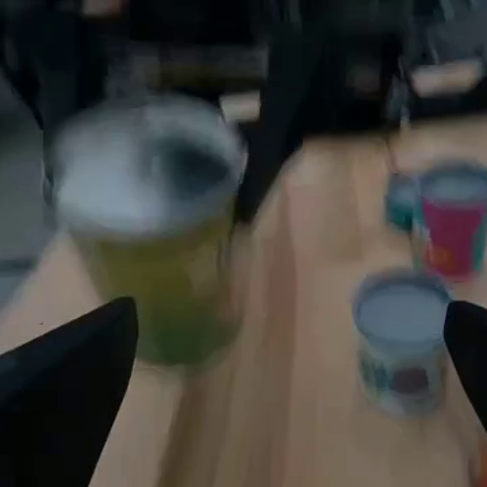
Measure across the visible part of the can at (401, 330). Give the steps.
Actual size ≈ 9.8 cm
Endpoints: (401, 269), (401, 414)
Size in pixels = 414 - 269 = 145 px
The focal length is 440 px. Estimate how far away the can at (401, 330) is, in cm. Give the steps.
Distance from the camera = focal length × actual size / size in pixels = 440 × 9.8 / 145 = 29.7 cm
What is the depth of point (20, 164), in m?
2.908
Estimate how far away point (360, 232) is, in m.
0.454
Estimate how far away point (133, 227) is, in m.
0.133
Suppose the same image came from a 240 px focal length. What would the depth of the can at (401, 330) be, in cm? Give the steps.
Distance from the camera = focal length × actual size / size in pixels = 240 × 9.8 / 145 = 16.2 cm
